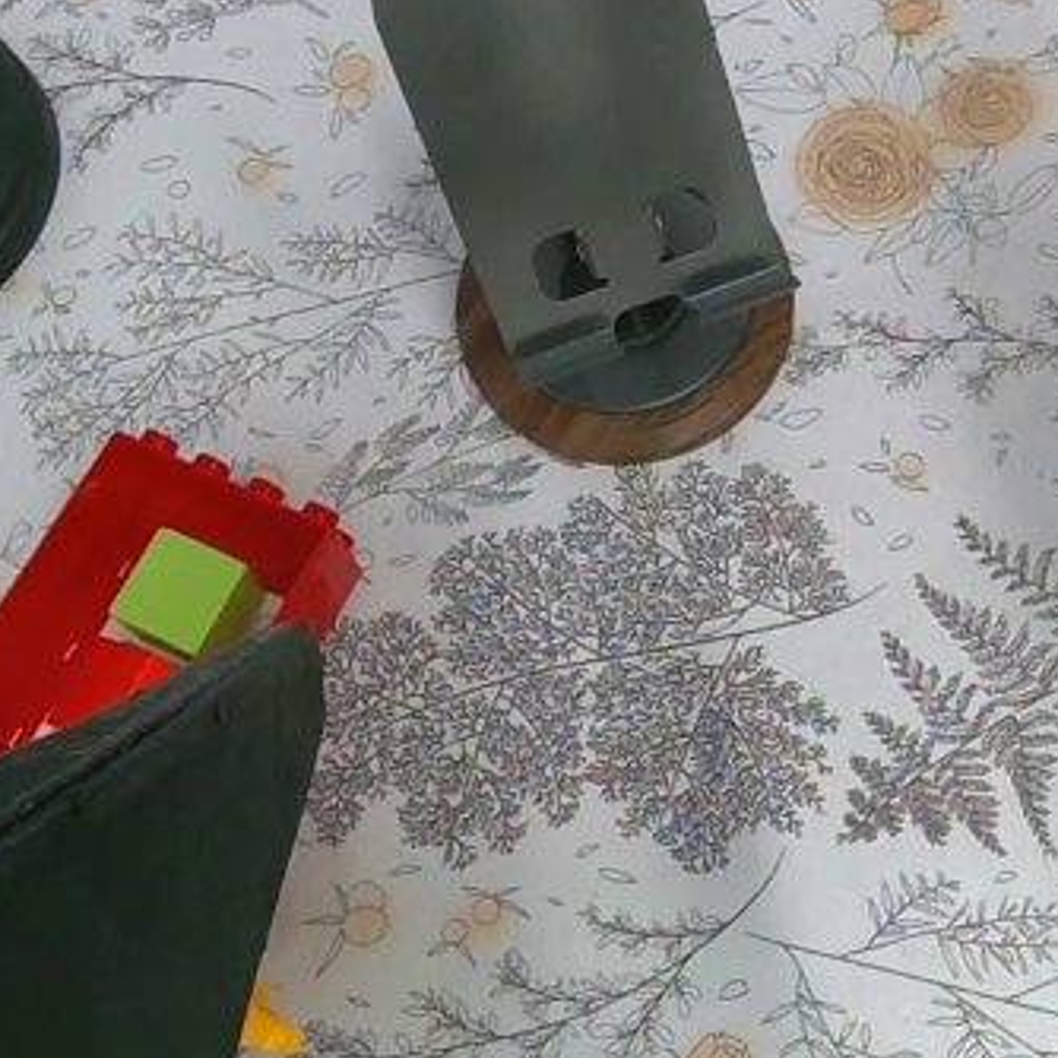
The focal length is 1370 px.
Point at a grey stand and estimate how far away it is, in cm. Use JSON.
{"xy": [581, 140], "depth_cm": 30.1}
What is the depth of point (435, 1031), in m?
0.326
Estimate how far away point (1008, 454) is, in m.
0.366
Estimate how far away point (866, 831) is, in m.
0.337
